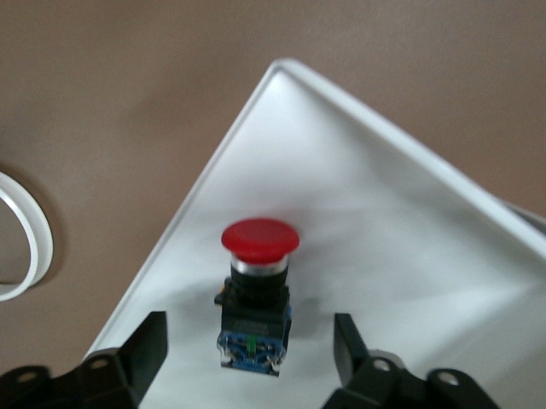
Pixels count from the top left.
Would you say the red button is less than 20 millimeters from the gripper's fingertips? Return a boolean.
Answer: false
